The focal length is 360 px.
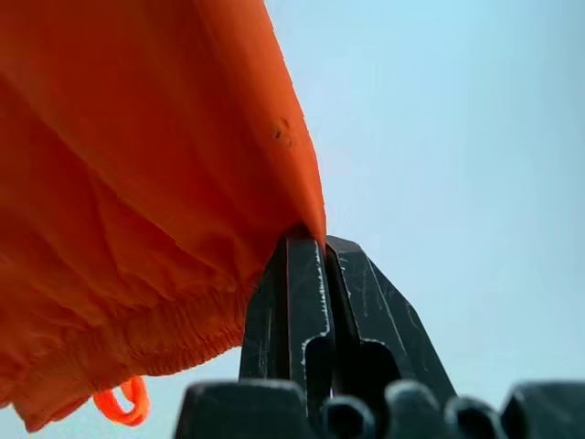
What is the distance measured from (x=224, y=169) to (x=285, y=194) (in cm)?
2.0

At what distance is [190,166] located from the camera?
0.094 meters

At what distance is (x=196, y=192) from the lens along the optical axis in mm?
97

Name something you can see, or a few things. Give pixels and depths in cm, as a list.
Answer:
- gathered elastic waistband (156, 343): 12.1 cm

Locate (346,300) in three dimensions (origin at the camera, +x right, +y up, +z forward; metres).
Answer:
(0.011, -0.015, 0.066)

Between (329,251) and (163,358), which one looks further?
(163,358)

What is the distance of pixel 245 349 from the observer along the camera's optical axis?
0.060 m

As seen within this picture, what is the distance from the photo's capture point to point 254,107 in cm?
7.2

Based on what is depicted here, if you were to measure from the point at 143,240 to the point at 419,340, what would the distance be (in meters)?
0.085

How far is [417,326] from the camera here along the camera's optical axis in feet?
0.209

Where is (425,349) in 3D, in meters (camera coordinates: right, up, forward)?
(0.023, -0.022, 0.060)

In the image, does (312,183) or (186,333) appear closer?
(312,183)

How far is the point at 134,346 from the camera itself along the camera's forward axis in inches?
4.90

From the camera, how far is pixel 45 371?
144 mm

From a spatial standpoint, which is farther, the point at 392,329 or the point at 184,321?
the point at 184,321

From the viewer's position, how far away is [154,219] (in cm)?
10.1

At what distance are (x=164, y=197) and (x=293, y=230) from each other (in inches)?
1.62

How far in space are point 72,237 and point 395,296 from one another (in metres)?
0.104
